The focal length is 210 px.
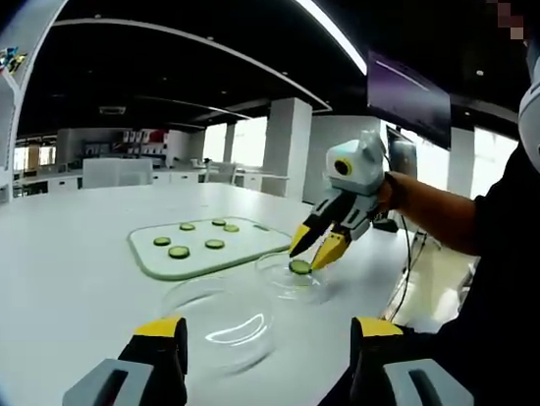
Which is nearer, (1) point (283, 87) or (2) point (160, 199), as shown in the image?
(2) point (160, 199)

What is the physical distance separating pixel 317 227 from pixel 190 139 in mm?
6340

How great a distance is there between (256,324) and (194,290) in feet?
0.28

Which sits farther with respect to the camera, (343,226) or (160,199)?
(160,199)

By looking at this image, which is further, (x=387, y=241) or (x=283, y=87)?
(x=283, y=87)

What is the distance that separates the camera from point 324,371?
0.12 m

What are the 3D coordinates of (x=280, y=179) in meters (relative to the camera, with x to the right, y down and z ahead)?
(0.222, -0.509, 4.479)

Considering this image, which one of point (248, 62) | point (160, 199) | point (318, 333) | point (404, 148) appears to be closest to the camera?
point (318, 333)

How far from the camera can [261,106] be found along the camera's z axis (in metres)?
5.20

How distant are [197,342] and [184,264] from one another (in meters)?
0.13

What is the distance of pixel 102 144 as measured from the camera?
4.20 meters

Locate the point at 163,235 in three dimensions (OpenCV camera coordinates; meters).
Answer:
(-0.193, 0.056, 0.338)

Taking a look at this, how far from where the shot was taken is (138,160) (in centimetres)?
104.0

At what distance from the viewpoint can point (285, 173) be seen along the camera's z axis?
179.49 inches

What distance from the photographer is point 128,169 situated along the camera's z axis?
99.7cm

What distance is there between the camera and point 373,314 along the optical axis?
0.19 m

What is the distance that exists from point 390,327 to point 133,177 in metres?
1.30

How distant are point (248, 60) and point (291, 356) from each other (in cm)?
354.7

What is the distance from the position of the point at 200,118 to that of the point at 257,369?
650.6 cm

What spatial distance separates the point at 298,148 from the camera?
4655 millimetres

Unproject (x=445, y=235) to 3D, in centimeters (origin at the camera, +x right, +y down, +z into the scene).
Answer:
(30.1, 4.8, 25.9)

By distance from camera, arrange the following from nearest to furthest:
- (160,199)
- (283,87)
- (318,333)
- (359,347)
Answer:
(359,347) < (318,333) < (160,199) < (283,87)

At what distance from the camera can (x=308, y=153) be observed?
5.37 metres
